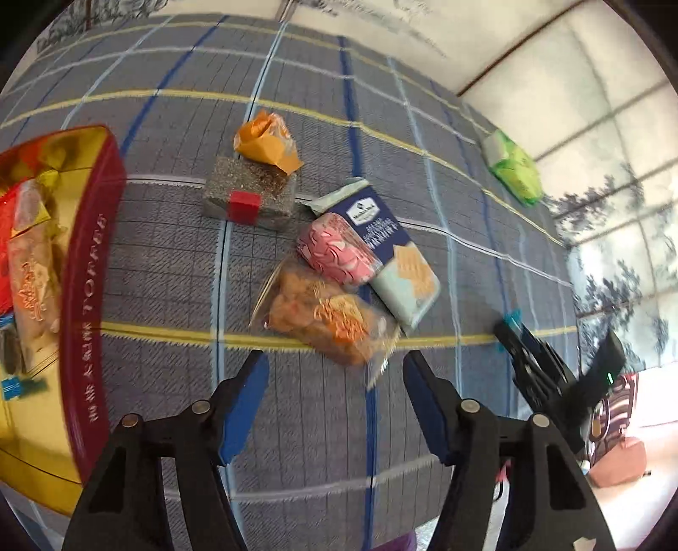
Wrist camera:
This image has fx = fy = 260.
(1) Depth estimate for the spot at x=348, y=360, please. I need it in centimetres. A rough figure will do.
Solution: 17 centimetres.
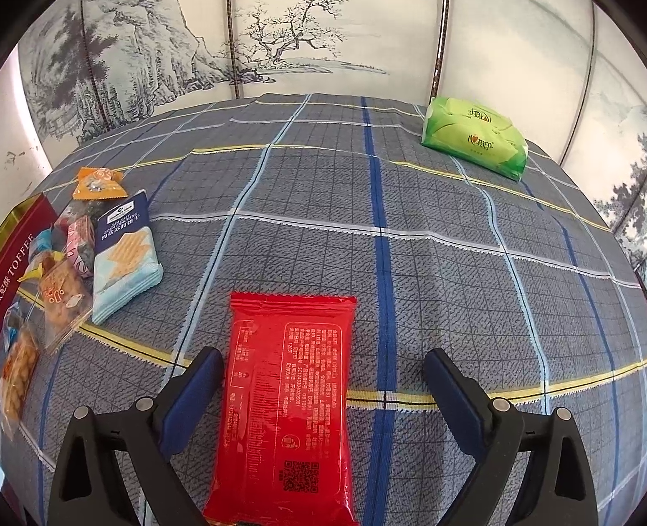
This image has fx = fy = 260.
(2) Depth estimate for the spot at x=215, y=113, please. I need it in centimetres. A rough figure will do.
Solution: 38 centimetres.
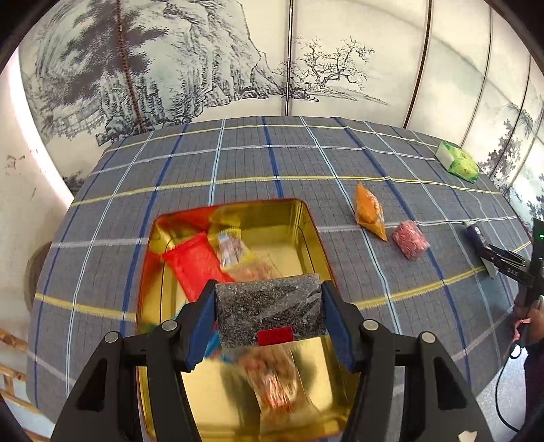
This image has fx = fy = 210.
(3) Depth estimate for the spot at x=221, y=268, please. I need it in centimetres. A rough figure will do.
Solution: 21 centimetres.
